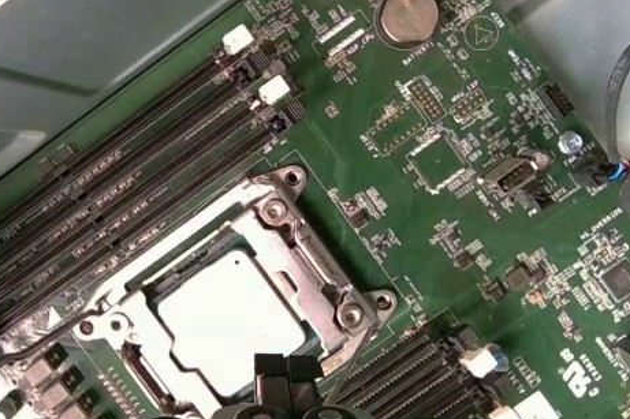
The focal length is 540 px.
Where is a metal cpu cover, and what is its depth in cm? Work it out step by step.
Position in the image: (241, 283)
Edges: (139, 382), (325, 247)
Size in the image = √((325 - 139)² + (382 - 247)²) = 230 px
Physical size ≈ 8.2 cm
Distance from the camera = focal length · physical size / size in the image = 540 · 8.2 / 230 = 19.3 cm
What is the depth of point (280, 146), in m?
0.195
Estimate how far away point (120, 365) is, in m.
0.199
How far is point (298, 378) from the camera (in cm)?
13.0
